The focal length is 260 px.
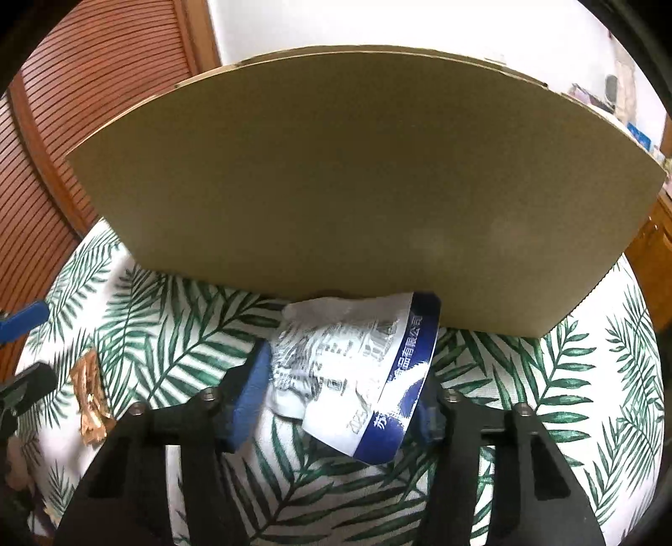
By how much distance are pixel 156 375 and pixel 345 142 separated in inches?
6.28

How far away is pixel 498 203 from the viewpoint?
0.062 metres

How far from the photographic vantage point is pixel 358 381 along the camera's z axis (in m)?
0.084

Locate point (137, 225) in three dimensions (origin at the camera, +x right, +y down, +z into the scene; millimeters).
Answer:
(-119, -33, 126)

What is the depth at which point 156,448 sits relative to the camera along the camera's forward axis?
5.3 cm

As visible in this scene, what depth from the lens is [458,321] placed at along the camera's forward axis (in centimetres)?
12.1

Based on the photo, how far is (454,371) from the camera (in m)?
0.115

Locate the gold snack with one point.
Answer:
[90, 399]

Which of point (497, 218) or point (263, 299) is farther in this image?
point (263, 299)

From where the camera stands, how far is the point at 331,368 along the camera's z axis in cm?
9.0

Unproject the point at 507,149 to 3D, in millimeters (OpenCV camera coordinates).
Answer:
(45, -33, 48)

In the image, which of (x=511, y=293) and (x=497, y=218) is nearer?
(x=497, y=218)

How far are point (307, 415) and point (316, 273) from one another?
62 mm

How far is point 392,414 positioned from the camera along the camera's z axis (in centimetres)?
7.5

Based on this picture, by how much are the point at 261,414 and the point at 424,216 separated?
0.369ft

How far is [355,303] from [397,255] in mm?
30

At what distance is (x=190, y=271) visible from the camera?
156 mm

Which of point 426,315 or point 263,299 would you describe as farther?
point 263,299
